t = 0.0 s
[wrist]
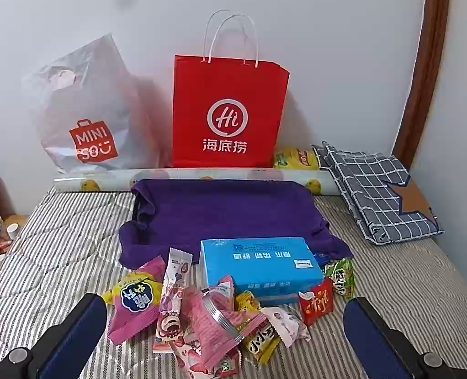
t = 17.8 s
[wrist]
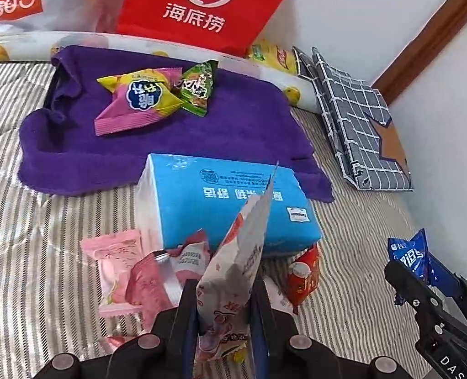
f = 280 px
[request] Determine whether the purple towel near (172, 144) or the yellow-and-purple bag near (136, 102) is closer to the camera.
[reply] yellow-and-purple bag
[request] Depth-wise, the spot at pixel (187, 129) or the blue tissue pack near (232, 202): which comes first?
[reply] blue tissue pack near (232, 202)
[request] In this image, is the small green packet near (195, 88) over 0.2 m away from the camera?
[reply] yes
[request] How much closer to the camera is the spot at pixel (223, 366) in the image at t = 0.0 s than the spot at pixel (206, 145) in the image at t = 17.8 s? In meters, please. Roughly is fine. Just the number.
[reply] 0.08
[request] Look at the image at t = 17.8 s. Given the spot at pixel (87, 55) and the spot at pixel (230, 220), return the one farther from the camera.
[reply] spot at pixel (87, 55)
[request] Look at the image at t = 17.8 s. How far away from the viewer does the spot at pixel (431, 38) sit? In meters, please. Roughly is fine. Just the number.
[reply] 0.53
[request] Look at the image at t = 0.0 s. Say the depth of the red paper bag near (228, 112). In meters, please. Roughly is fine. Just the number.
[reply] 0.57
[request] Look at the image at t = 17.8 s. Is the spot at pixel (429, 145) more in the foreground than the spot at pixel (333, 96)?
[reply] no
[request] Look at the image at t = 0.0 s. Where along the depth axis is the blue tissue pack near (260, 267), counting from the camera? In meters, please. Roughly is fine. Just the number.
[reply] 0.34
